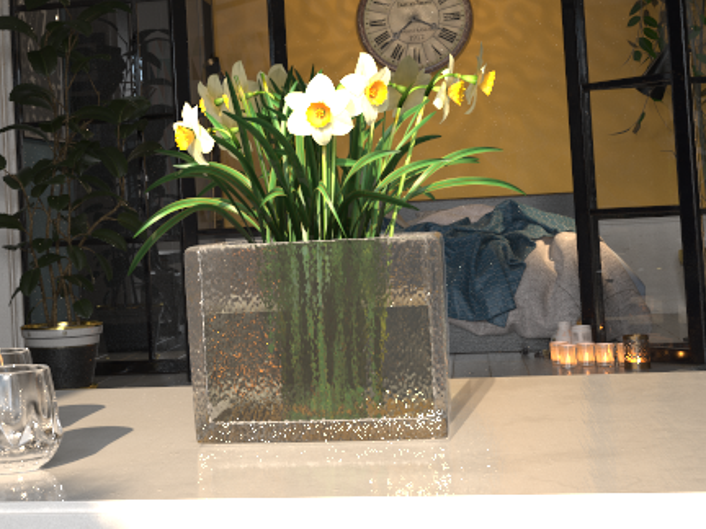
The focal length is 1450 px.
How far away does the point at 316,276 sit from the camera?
125 cm

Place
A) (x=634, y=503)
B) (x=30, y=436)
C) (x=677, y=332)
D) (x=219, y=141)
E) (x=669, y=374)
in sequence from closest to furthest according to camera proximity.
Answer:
(x=634, y=503)
(x=30, y=436)
(x=219, y=141)
(x=669, y=374)
(x=677, y=332)

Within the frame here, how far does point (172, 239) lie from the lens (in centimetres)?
678

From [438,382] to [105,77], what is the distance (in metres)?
5.76

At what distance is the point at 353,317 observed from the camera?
125cm

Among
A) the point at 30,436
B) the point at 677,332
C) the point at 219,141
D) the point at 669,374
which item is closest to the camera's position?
the point at 30,436

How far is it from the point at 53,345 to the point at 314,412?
495 centimetres

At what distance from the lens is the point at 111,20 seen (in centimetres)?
677

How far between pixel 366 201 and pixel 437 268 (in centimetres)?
10

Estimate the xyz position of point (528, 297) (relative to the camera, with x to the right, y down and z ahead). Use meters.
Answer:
(0.82, 0.15, 7.01)

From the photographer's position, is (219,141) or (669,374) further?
(669,374)

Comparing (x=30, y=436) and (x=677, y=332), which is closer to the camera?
(x=30, y=436)

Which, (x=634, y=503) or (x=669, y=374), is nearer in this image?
(x=634, y=503)

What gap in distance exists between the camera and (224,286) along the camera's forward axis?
1253 mm

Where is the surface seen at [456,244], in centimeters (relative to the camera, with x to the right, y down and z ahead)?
(51, -11, 730)

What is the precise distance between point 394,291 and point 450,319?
19.3ft

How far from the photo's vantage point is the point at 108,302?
6822 millimetres

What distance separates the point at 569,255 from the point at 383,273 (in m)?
5.97

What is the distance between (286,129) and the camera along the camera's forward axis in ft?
4.38

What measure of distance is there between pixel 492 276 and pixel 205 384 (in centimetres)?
586

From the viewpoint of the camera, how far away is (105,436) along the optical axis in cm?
135

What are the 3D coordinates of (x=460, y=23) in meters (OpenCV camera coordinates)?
(0.67, -1.53, 9.24)

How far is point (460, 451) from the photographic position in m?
1.20
